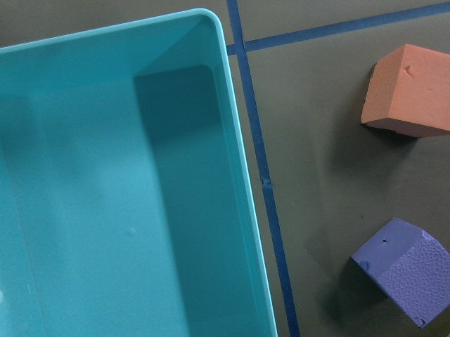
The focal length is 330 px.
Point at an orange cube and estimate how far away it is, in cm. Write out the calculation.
Location: (408, 94)
Opposite edges: (403, 133), (423, 48)
Size in pixels = √((423 − 403)² + (133 − 48)²) = 87 px
Real size ≈ 7.5 cm
Depth = focal length × real size ÷ size in pixels = 330 × 7.5 ÷ 87 = 28.4 cm
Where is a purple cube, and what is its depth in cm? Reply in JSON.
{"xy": [402, 258], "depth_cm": 27.8}
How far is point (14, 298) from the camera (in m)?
0.32
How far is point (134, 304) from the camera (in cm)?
33.6
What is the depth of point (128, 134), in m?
0.32
